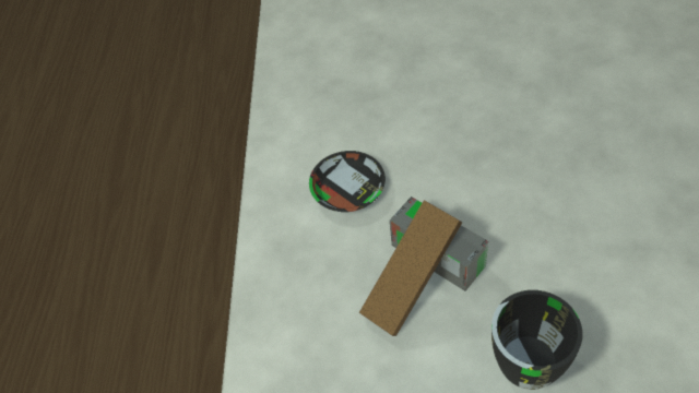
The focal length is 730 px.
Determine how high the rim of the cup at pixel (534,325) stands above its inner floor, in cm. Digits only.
7

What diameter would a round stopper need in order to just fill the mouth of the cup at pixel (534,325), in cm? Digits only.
7

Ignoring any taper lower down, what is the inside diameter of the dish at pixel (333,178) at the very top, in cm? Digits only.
8

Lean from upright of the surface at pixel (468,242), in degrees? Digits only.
90

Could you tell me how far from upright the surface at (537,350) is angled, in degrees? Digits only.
90

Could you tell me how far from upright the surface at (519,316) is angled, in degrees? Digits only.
9

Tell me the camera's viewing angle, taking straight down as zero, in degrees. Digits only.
37

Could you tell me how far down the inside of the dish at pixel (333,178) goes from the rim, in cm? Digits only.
1

